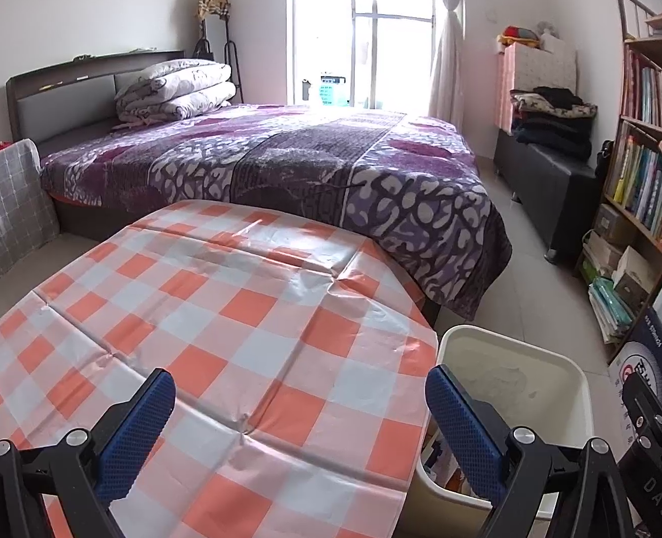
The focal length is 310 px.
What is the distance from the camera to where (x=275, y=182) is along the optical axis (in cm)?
62.4

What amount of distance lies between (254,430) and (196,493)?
0.08 m

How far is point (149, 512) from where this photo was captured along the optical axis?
0.530 feet

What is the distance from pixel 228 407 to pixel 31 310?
1.281 ft

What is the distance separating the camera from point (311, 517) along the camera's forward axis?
0.603 ft

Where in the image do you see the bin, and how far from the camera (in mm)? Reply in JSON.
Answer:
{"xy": [559, 369], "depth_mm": 325}

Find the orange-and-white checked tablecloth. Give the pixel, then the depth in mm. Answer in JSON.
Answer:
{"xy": [215, 334], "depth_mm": 338}

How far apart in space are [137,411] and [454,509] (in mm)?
294

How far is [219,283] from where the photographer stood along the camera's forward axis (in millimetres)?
416

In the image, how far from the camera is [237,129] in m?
1.00

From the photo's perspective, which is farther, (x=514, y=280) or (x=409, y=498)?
(x=514, y=280)

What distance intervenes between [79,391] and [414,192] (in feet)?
1.98

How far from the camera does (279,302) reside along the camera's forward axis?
388 millimetres

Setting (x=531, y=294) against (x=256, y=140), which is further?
(x=531, y=294)

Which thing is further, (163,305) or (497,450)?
(163,305)

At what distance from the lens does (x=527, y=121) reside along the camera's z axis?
1344 millimetres

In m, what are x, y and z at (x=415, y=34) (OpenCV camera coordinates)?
(0.730, -1.900, 1.946)

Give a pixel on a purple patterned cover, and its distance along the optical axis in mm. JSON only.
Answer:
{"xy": [306, 162], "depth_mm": 625}

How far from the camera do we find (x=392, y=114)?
1595 mm

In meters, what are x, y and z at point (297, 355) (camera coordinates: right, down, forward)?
(-0.034, 0.091, 0.321)
